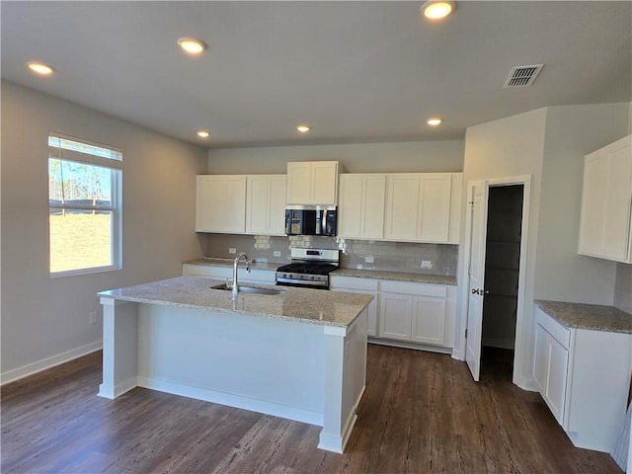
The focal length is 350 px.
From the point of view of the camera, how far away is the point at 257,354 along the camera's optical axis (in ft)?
9.16

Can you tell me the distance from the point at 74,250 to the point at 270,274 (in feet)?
7.53

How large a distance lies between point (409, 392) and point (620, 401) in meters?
1.52

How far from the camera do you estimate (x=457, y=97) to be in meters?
3.01

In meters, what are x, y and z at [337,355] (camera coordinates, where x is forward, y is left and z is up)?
(2.34, -0.14, -0.81)

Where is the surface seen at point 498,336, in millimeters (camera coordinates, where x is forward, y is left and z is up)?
(4586, -2418, -1317)

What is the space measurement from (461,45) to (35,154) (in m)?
3.70

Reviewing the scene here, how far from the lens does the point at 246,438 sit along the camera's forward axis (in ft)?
8.00

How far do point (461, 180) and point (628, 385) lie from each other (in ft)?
8.36

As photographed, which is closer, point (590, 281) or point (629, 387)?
point (629, 387)

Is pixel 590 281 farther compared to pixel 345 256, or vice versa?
pixel 345 256

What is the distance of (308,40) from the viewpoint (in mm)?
2125

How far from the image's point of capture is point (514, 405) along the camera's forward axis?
9.92 feet

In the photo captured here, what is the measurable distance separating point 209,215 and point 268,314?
3.50 m

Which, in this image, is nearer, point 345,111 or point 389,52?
point 389,52

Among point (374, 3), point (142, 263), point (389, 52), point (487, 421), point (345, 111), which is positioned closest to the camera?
point (374, 3)

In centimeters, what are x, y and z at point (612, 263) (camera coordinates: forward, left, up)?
(304, -261, -23)

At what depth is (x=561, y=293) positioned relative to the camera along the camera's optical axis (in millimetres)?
3186

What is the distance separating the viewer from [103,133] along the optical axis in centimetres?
385

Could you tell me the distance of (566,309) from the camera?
9.50 ft

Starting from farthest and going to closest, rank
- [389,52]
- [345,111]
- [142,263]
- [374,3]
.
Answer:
[142,263] > [345,111] > [389,52] > [374,3]

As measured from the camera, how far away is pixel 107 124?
390cm

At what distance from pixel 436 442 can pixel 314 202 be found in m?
3.15
